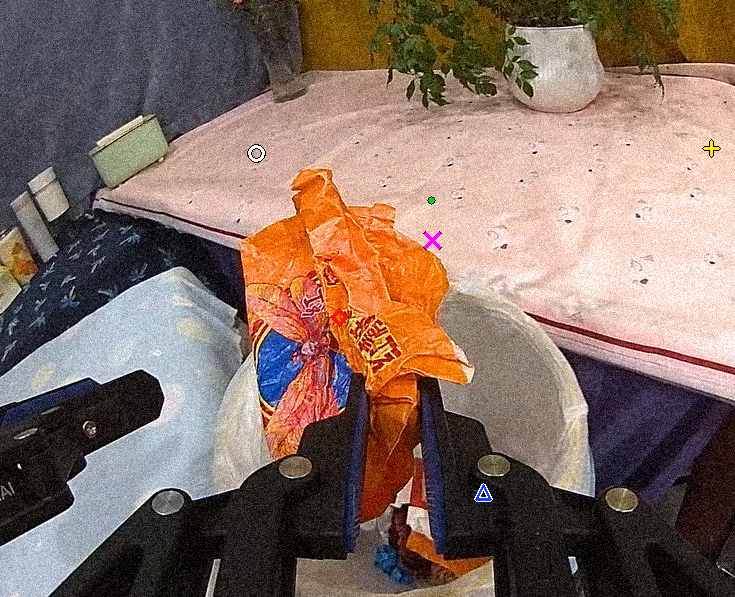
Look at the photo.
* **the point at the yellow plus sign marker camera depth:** 372 mm.
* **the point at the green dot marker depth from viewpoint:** 414 mm.
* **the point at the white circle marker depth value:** 709 mm.
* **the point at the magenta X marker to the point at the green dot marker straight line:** 76 mm.
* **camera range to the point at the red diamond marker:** 144 mm.
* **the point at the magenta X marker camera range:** 357 mm.
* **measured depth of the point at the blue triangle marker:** 73 mm.
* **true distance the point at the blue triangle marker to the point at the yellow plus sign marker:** 561 mm.
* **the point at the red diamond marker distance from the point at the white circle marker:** 656 mm.
